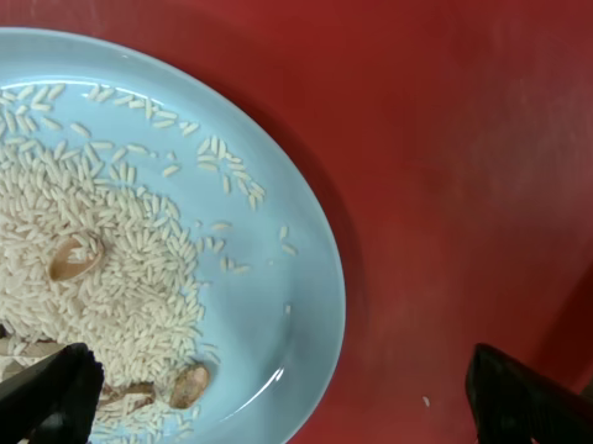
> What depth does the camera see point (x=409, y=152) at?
The camera is 0.146 meters from point (x=409, y=152).
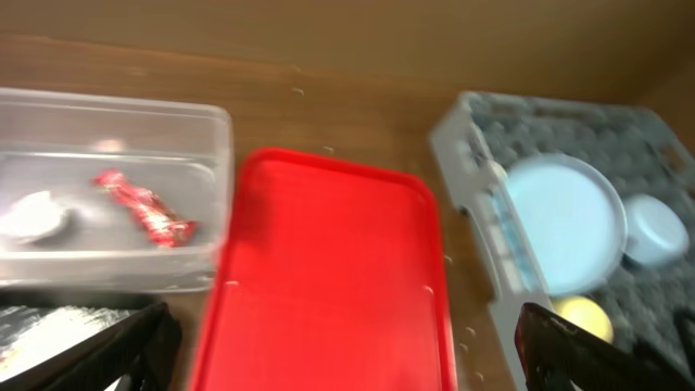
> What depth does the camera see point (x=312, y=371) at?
The camera is 0.396 meters from point (x=312, y=371).
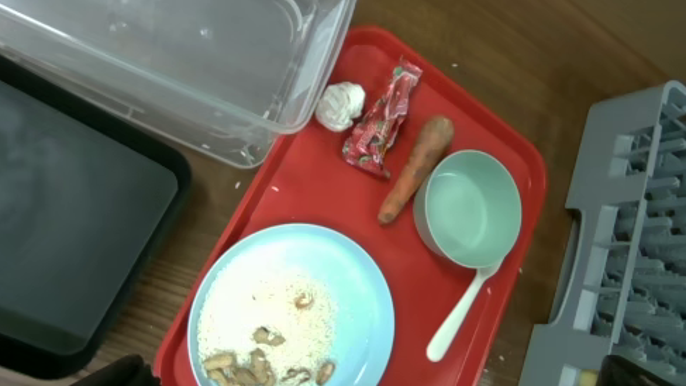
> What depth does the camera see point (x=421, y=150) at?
The camera is 0.466 meters from point (x=421, y=150).
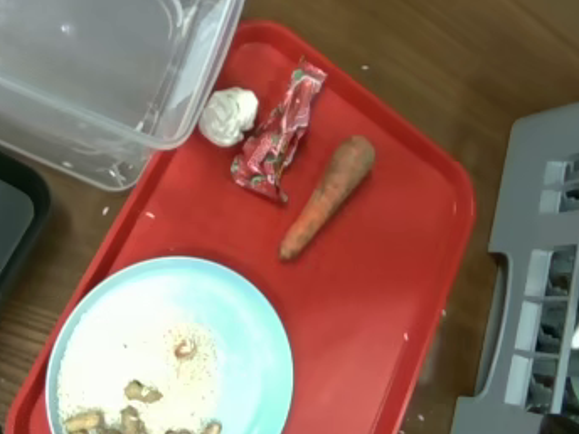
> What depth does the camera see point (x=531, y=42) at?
The camera is 0.652 meters from point (x=531, y=42).
